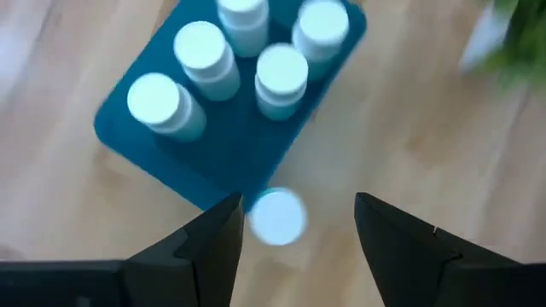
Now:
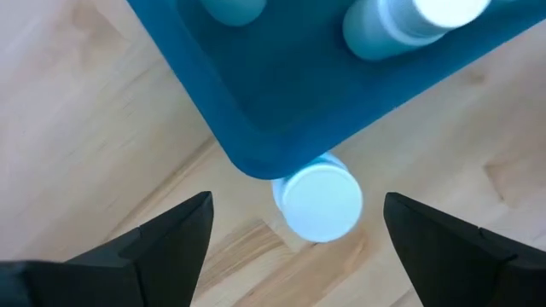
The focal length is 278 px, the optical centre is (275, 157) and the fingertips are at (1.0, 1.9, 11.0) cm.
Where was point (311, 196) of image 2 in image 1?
[271, 214]
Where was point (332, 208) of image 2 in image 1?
[287, 216]
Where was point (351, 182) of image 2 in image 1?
[290, 195]
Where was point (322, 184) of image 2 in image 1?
[273, 205]
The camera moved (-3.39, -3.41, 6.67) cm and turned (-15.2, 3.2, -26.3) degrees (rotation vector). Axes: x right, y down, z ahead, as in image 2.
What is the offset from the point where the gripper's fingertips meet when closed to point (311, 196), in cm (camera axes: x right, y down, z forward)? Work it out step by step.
Match in image 1: (271, 214)
Lens distortion: small
With the camera's turn undone = (271, 214) rotated by (15.2, -3.2, 26.3) degrees = (248, 131)
Parallax in y = 131 - 196 = -65 px
Pixels from centre = 131 - 157 = -26 px
Depth = (focal length × move down - pixels from centre × move ahead) / parallax = (278 × (-3.41) - (-26) × 6.67) / (-65) = (-947.98 - (-173.42)) / (-65) = -774.56 / (-65) = 11.9 cm
Right of the camera = (x - centre x) × depth / focal length = (311 - 275) × 11.9 / 278 = 1.5 cm
Down from the camera = (y - centre y) × depth / focal length = (196 - 157) × 11.9 / 278 = 1.7 cm
Offset = (right, down, depth) - fingertips = (1.5, 1.7, 11.9) - (1.0, 1.9, 11.0) = (0.5, -0.2, 0.9) cm
Between the fingers? maybe
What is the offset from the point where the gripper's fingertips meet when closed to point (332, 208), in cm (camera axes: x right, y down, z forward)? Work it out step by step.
Match in image 1: (287, 216)
Lens distortion: small
With the camera's turn undone = (287, 216) rotated by (15.2, -3.2, 26.3) degrees = (262, 140)
Parallax in x = 262 - 332 = -70 px
Pixels from centre = 262 - 275 = -13 px
Depth = (focal length × move right - pixels from centre × move ahead) / parallax = (278 × (-3.39) - (-13) × 6.67) / (-70) = (-942.42 - (-86.71)) / (-70) = -855.71 / (-70) = 12.2 cm
Right of the camera = (x - centre x) × depth / focal length = (332 - 275) × 12.2 / 278 = 2.5 cm
Down from the camera = (y - centre y) × depth / focal length = (208 - 157) × 12.2 / 278 = 2.2 cm
Offset = (right, down, depth) - fingertips = (2.5, 2.2, 12.2) - (1.0, 1.9, 11.0) = (1.5, 0.3, 1.2) cm
Between the fingers? maybe
